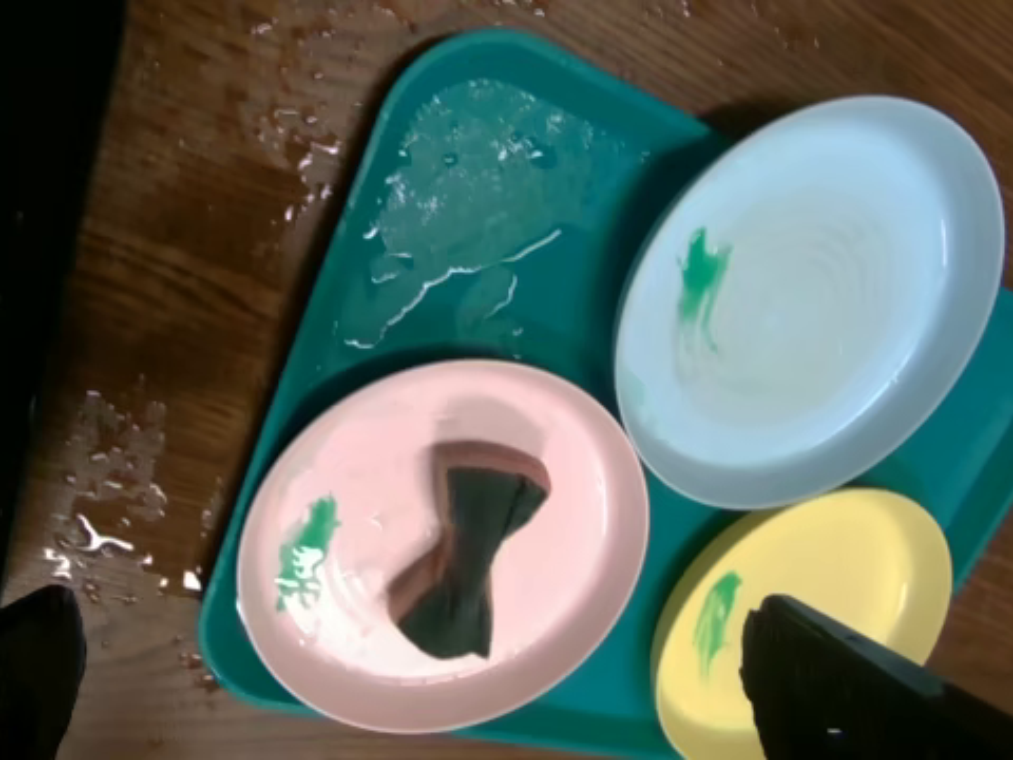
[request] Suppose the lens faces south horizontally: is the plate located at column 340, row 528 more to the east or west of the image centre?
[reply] east
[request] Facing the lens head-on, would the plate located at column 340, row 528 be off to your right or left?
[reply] right
